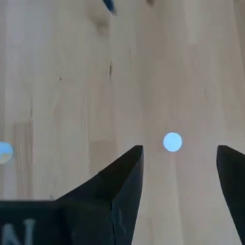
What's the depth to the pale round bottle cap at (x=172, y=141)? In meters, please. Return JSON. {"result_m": 0.369}
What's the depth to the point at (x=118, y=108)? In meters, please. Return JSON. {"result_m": 0.390}
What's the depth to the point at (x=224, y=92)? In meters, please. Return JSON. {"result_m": 0.371}
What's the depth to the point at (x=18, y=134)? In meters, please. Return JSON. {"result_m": 0.405}
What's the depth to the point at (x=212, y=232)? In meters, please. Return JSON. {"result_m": 0.341}
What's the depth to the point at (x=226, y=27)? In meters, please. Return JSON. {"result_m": 0.387}
